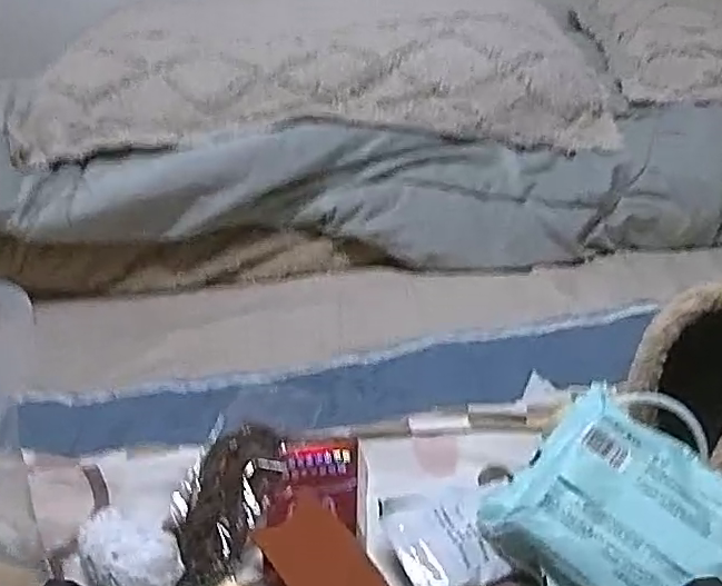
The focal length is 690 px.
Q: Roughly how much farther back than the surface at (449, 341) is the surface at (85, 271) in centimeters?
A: 14.8
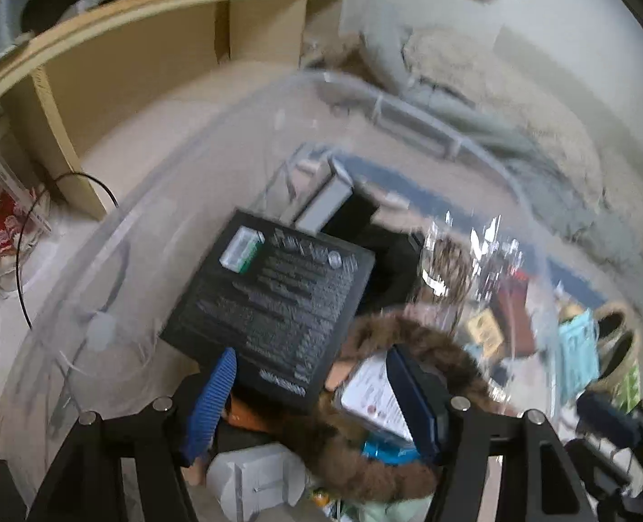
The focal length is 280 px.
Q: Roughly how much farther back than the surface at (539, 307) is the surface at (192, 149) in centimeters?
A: 8.8
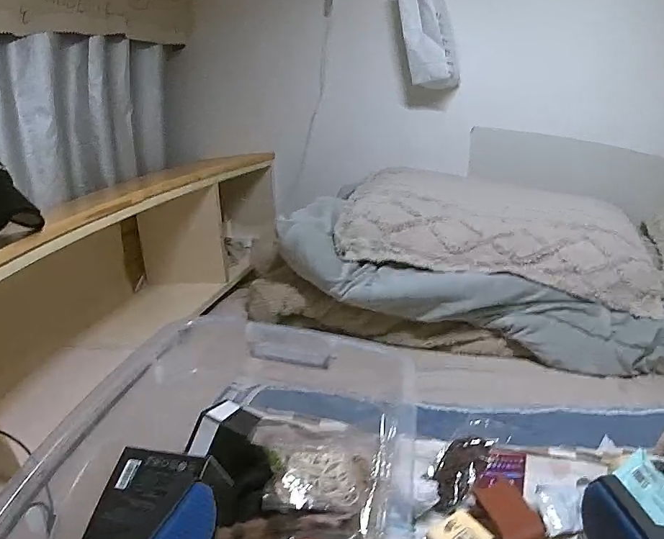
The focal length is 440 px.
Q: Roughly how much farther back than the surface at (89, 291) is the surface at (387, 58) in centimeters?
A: 21.2
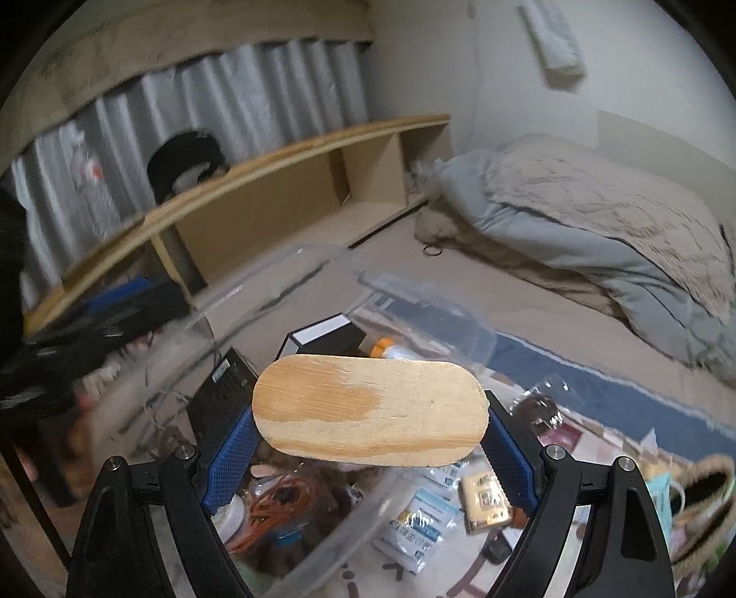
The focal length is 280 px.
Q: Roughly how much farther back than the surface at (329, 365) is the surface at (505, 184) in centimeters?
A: 43.5
